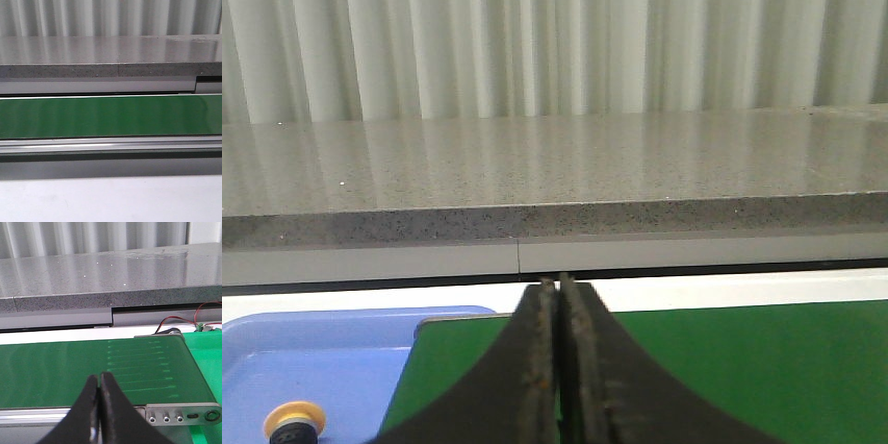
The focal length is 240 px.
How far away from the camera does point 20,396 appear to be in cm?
28.9

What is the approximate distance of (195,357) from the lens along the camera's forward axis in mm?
459

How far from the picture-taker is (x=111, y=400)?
88mm

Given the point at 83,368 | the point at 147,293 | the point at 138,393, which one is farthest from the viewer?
the point at 147,293

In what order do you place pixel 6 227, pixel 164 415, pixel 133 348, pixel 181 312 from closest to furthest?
pixel 164 415 < pixel 133 348 < pixel 181 312 < pixel 6 227

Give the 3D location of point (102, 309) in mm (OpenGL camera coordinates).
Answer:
(-22, 59, -586)

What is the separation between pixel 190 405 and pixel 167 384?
0.133 feet

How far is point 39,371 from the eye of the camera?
0.333 metres

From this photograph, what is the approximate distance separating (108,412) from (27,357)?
0.314 meters

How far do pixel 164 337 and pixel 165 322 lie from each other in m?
0.201

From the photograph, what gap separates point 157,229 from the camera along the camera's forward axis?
0.992 metres

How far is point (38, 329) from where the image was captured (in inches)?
24.08

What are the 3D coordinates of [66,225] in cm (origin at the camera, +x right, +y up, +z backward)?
(-18.0, 44.1, -96.1)

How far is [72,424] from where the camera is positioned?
0.238 ft

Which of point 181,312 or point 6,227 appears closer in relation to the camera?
point 181,312

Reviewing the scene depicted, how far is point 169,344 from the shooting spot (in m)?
0.374

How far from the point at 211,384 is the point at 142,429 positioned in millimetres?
358

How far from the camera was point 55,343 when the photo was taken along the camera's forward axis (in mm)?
400

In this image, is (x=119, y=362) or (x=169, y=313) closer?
(x=119, y=362)

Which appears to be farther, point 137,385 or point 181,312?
point 181,312

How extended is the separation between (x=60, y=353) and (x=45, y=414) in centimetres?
11.7

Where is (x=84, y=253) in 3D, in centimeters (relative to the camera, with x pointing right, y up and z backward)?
(-11.5, 35.0, -103.4)

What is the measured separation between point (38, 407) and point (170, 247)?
89.8 centimetres
